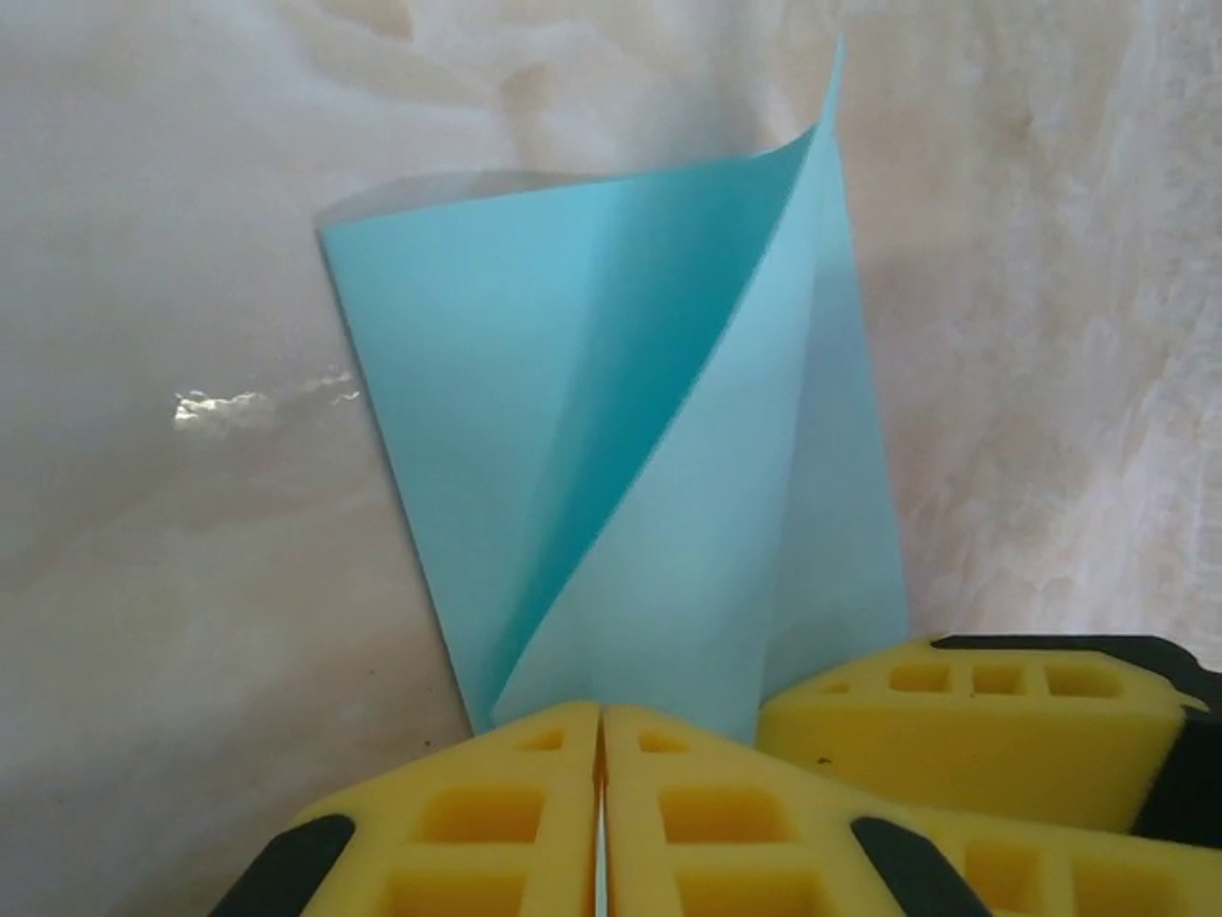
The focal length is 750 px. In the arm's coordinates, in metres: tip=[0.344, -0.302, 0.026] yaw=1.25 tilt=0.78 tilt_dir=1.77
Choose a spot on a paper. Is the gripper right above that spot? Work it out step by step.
Paper: at (764, 554)
Where the gripper would land: (553, 711)
Gap right in the image ≈ 0.029 m
Gap up in the image ≈ 0.019 m
Image right, in the arm's axes = (cos(yaw), sin(yaw)) = (cos(1.25), sin(1.25)) = (0.315, 0.949)
Image up, in the arm's axes = (-sin(yaw), cos(yaw)) = (-0.949, 0.315)
Move = gap right × image right + gap up × image up = 0.029 × (0.315, 0.949) + 0.019 × (-0.949, 0.315) = (-0.009, 0.034) m
New position = tip + move = (0.344, -0.302) + (-0.009, 0.034) = (0.335, -0.268) m
Distance to move = √((-0.009)² + 0.034²) = 0.035 m
Lined up (within 0.02 m)? 0.035 ≥ 0.02, so no
